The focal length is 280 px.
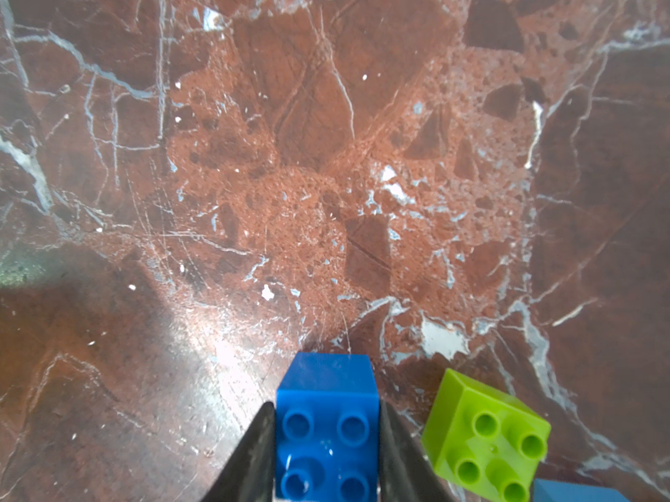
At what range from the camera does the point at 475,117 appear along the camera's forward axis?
12.5 cm

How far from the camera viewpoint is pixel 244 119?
0.130m

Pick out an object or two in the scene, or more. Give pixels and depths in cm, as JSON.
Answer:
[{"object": "small dark-blue brick", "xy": [328, 434], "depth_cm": 8.3}, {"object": "small green brick", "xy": [486, 439], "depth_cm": 9.8}, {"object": "marble table", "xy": [323, 174], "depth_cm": 12.7}]

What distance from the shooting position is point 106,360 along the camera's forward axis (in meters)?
0.128

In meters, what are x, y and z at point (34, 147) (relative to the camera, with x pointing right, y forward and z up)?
(-0.149, 0.134, 0.048)

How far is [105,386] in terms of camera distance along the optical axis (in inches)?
5.03

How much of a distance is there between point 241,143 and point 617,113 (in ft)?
0.531

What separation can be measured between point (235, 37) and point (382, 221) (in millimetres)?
106

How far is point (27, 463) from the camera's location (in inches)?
5.03

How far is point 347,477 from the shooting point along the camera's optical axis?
0.079 m

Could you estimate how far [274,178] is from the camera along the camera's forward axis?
0.420 feet

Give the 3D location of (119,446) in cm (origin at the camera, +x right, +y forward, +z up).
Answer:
(-10.0, 12.6, -8.4)

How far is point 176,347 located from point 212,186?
0.071m

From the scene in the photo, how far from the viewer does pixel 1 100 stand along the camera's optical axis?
0.444 feet

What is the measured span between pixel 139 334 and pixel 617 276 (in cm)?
20.9
